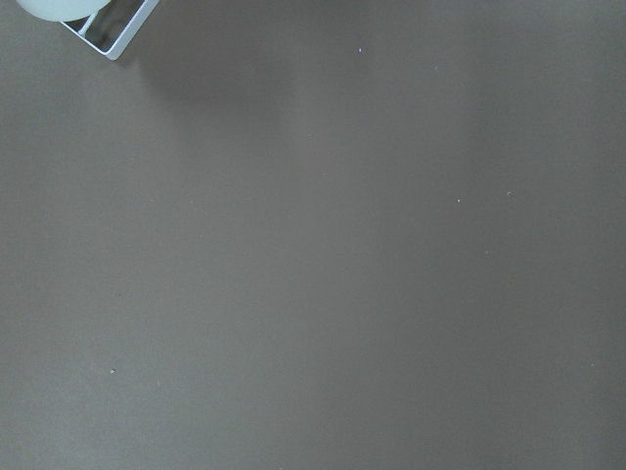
* **pixel x=592, y=176 depth value (inches):** 14
* **Distance (pixel x=153, y=207, pixel x=374, y=157) (inches):** 7
* **pixel x=161, y=442 camera distance (inches):** 14
* **pixel x=153, y=207 z-depth (inches):** 14
* **pixel x=296, y=83 depth (inches):** 14
* **measured depth of pixel x=142, y=88 (inches):** 14
